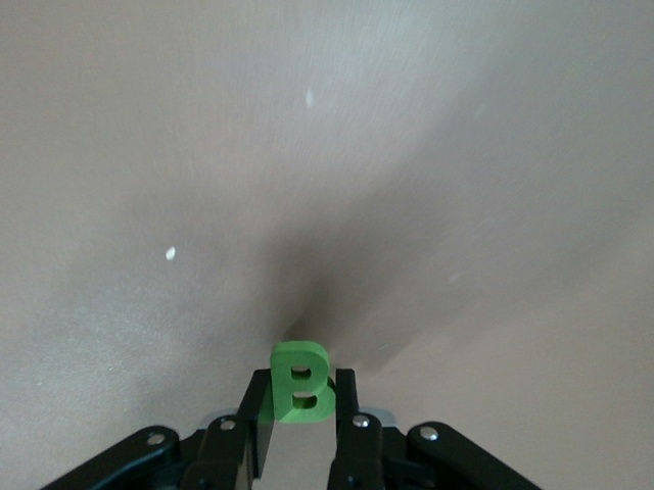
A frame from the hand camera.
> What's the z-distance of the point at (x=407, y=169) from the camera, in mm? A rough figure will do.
157 mm
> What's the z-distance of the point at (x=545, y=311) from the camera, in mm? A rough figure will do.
172 mm
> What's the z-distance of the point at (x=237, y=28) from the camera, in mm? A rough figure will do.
144 mm
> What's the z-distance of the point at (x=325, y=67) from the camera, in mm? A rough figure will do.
148 mm
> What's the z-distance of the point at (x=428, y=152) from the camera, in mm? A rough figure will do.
156 mm
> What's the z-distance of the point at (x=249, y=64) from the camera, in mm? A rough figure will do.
146 mm
